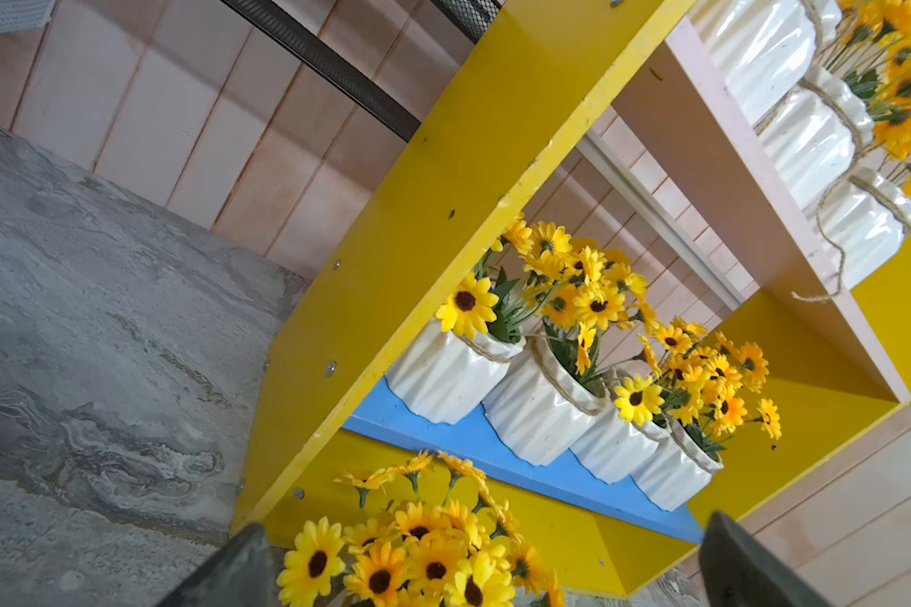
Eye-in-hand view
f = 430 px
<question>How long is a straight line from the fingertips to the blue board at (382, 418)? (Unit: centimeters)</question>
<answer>About 20.8 centimeters.</answer>
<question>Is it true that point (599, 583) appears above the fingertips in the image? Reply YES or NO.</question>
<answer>NO.</answer>
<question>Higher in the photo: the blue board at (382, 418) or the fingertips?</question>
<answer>The blue board at (382, 418).</answer>
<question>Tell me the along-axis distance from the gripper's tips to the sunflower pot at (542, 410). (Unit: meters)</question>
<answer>About 0.208 meters.</answer>
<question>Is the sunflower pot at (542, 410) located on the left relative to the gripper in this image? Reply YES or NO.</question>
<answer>NO.</answer>
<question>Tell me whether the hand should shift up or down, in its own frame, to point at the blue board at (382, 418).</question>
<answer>Down.</answer>
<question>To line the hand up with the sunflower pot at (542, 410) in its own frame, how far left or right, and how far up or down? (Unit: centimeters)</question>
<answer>Right 4.5 centimeters, then down 15.2 centimeters.</answer>
